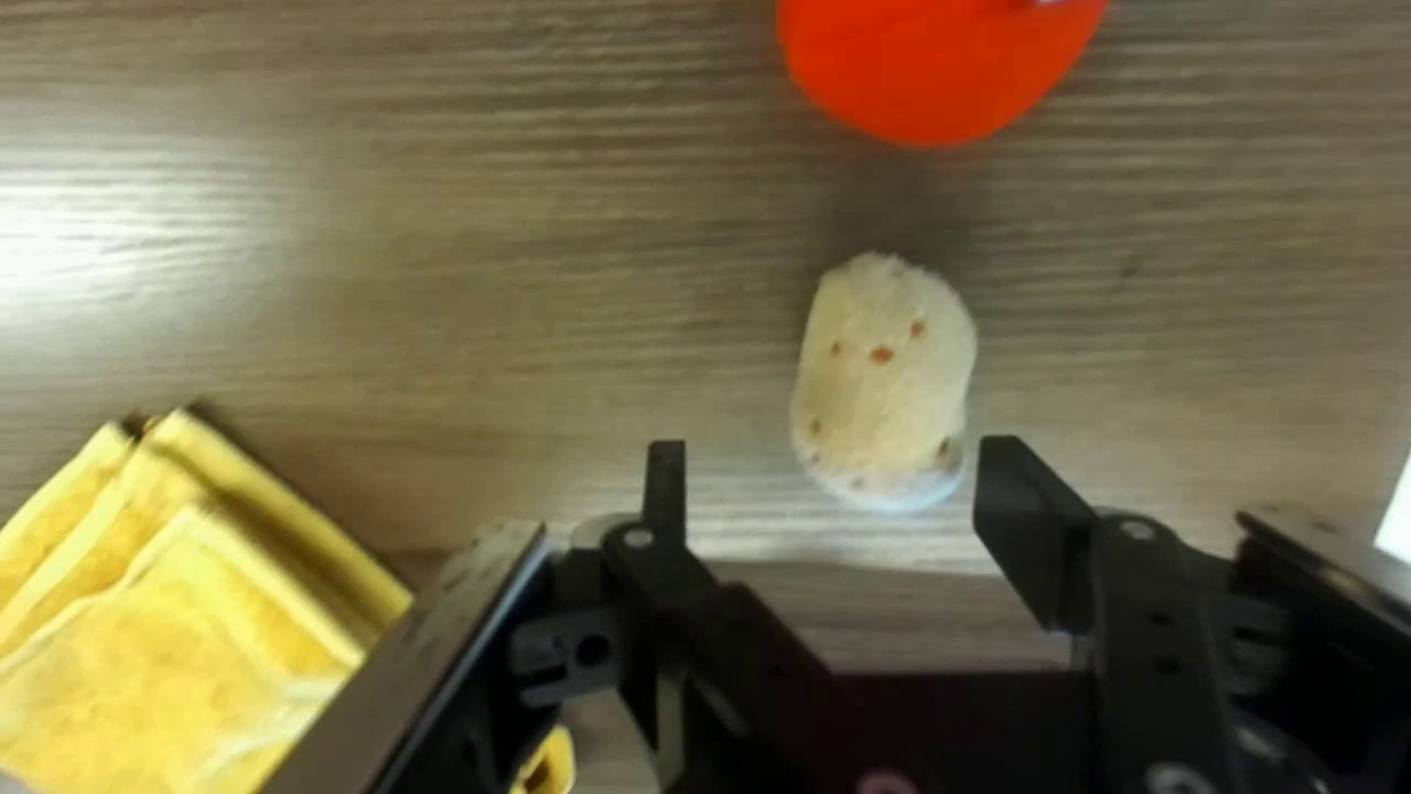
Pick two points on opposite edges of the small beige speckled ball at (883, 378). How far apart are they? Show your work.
Physical span: about 5.4 cm
Endpoints: (870, 511), (896, 255)
Span in pixels = sqrt((896 - 870)^2 + (511 - 255)^2) = 257 px
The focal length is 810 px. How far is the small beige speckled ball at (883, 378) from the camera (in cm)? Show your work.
Depth = focal length * physical span / span in pixels = 810 * 5.4 / 257 = 17.0 cm
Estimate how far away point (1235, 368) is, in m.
0.185
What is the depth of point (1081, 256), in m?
0.177
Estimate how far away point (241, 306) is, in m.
0.214
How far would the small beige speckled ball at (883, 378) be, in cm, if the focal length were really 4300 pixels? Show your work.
Depth = focal length * physical span / span in pixels = 4300 * 5.4 / 257 = 90.4 cm
